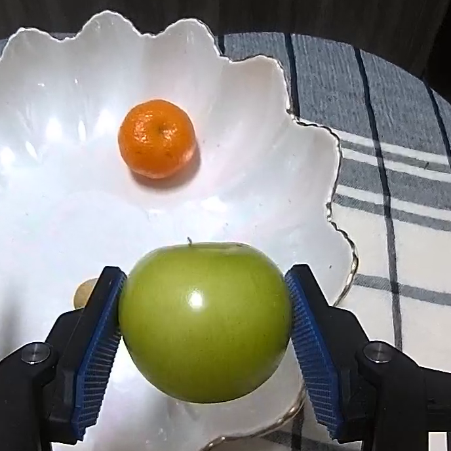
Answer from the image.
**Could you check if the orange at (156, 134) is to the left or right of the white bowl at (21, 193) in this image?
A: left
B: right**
B

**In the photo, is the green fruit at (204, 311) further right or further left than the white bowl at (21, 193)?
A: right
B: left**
A

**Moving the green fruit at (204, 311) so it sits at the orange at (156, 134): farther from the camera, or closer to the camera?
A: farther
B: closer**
A

